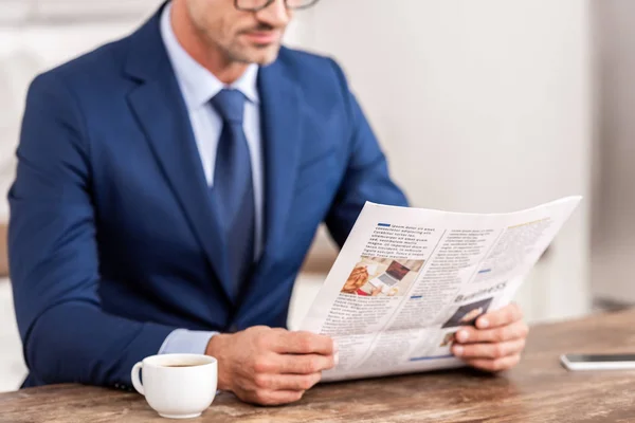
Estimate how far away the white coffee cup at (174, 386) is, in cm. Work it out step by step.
Endpoints: (132, 383), (217, 383)
True size ≈ 7.5 cm
Size in the image = 217 − 132 = 85 px
Focal length ≈ 1620 px
Depth = focal length × true size ÷ size in the image = 1620 × 7.5 ÷ 85 = 142.9 cm
